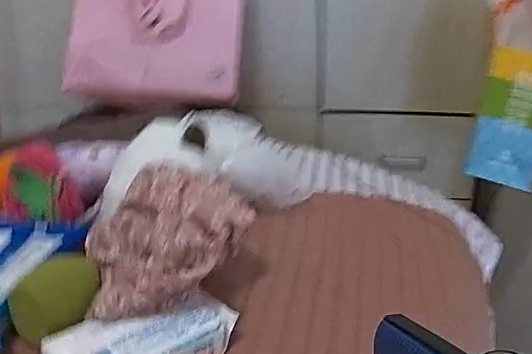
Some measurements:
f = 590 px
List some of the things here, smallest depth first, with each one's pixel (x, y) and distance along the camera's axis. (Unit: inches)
1. green ball: [57, 296]; 10.9 in
2. pink scrunchie: [172, 227]; 11.4 in

